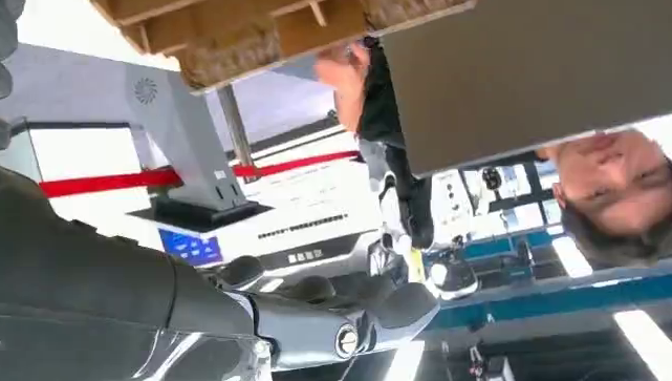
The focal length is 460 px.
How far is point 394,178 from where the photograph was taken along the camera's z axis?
209.9 centimetres

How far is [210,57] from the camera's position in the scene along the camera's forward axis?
252 millimetres

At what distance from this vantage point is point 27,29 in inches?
15.90

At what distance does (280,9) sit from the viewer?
0.811 ft

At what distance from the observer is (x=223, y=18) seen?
251 mm
